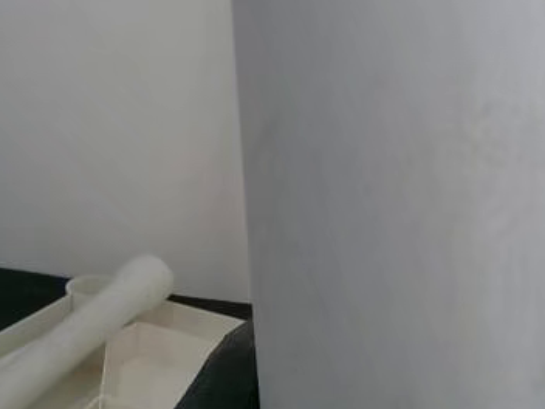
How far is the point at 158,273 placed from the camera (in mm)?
578

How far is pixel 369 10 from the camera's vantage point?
2.17 inches

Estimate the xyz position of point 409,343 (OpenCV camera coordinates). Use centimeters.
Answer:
(1.2, 1.2, 5.4)

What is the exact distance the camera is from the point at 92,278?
547 millimetres

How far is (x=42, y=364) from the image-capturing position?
45.8 centimetres

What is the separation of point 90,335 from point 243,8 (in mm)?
477

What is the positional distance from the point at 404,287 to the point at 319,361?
0.01 m

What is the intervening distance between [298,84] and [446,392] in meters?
0.03

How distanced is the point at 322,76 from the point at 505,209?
0.02 meters

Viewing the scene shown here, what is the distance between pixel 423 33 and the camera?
54 mm

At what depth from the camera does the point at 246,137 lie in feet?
0.21

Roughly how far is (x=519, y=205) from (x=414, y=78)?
1.5 centimetres

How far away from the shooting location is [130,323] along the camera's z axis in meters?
0.56

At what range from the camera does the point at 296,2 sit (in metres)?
0.06

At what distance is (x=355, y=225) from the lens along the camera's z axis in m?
0.06

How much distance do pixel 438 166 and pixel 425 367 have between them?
0.057 ft

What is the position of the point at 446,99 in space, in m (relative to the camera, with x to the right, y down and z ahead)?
(0.015, -0.009, 0.054)

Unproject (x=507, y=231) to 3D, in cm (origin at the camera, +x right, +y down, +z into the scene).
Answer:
(2.1, 0.2, 5.4)
